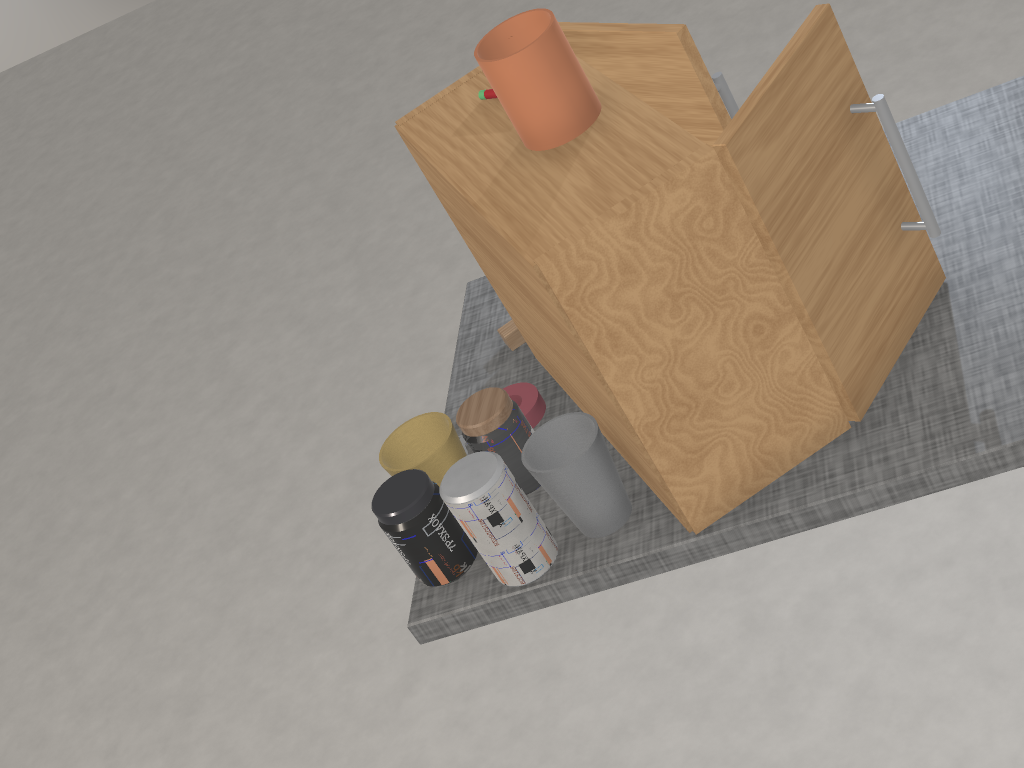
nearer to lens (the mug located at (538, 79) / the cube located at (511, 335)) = mug
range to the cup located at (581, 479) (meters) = 1.58
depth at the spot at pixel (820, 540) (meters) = 2.72
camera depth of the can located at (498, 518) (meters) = 1.58
